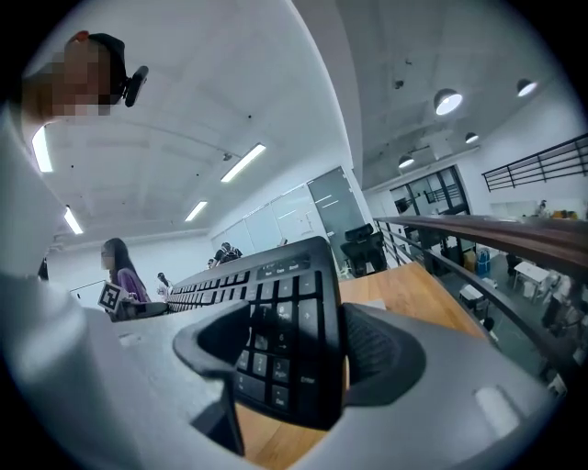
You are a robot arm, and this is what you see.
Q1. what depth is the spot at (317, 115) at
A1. 93.7 inches.

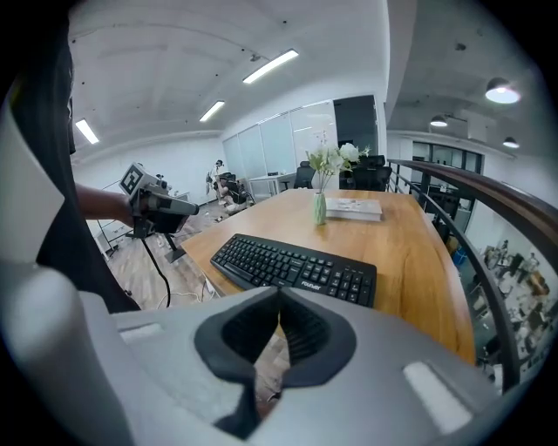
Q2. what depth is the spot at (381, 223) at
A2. 17.3 inches.

